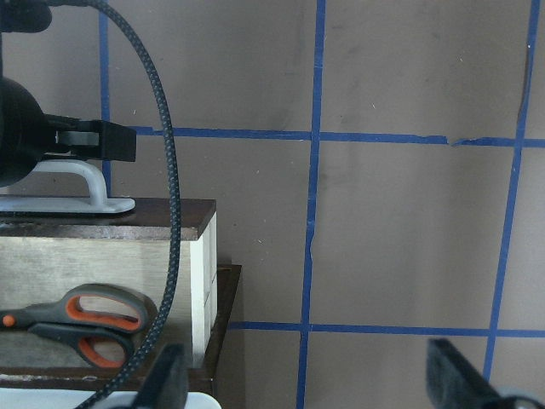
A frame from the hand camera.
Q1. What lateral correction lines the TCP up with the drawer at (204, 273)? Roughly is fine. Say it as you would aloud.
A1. left: sixty-eight millimetres

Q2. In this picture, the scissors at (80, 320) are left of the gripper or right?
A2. left

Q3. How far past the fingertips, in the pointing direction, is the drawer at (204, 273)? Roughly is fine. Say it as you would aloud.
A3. one hundred fifty-one millimetres

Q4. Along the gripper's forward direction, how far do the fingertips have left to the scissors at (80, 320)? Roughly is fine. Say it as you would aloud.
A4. one hundred fifty-nine millimetres

